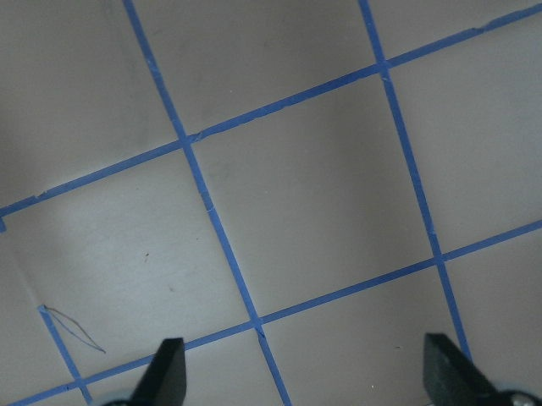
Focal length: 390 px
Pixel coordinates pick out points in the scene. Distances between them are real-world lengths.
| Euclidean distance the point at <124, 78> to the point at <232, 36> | 130mm |
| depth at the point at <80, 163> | 461mm |
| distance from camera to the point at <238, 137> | 455mm |
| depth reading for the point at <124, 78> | 442mm |
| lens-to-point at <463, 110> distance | 449mm |
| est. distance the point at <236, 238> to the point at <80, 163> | 203mm |
